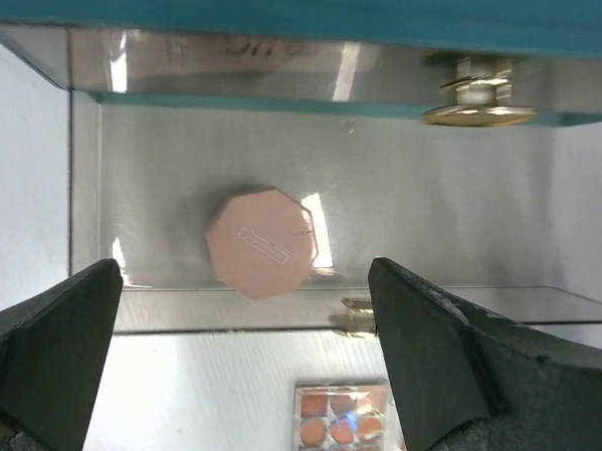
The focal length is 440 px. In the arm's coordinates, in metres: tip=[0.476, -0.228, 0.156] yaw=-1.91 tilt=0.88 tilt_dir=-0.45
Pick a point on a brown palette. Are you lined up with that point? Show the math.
Brown palette: pixel (345, 415)
Where the gripper would land if lowered vertically: (223, 242)
Gap right in the image ≈ 0.086 m
Gap up in the image ≈ -0.124 m
Image right, in the arm's axes = (cos(yaw), sin(yaw)) = (cos(-1.91), sin(-1.91)) = (-0.333, -0.943)
Image up, in the arm's axes = (-sin(yaw), cos(yaw)) = (0.943, -0.333)
Move = gap right * image right + gap up * image up = 0.086 * (-0.333, -0.943) + (-0.124) * (0.943, -0.333) = (-0.146, -0.040) m
Target = tip + move = (0.476, -0.228) + (-0.146, -0.040) = (0.330, -0.268) m
Length of the move = sqrt((-0.146)^2 + (-0.040)^2) = 0.151 m
Lined up (within 0.02 m)? 0.151 >= 0.02, so no
